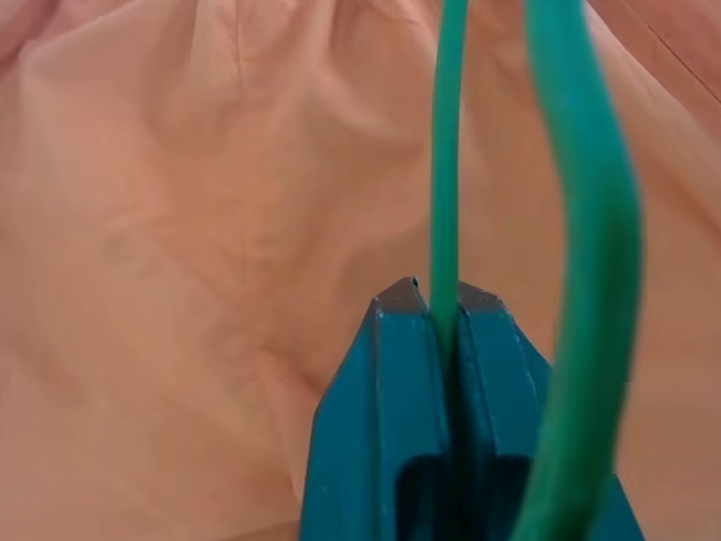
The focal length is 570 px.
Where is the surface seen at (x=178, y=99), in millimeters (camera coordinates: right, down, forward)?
(-70, -66, 215)

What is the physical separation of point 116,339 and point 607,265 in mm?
176

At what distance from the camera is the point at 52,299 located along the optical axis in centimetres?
20.1

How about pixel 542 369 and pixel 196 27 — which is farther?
pixel 196 27

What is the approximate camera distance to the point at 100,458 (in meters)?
0.19

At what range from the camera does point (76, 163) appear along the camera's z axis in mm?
209

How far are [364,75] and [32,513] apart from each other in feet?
0.64

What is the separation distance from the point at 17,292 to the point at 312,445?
181 mm

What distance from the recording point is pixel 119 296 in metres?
0.20

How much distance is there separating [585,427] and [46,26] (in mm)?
247

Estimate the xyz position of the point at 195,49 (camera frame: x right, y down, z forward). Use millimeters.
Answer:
(-64, -86, 218)

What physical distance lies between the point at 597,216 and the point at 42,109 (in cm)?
21.6

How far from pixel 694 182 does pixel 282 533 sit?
0.19 meters

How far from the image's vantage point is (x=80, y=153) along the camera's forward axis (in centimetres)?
21.0

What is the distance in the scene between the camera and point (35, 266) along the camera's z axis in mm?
202

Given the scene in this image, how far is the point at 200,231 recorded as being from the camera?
0.664 feet

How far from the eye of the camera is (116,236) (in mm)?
203

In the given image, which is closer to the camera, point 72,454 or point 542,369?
point 542,369

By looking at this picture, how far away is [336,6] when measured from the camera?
0.731ft

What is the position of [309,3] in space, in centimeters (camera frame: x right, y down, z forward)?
(-2.0, -10.6, 22.1)

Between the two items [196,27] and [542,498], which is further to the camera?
[196,27]
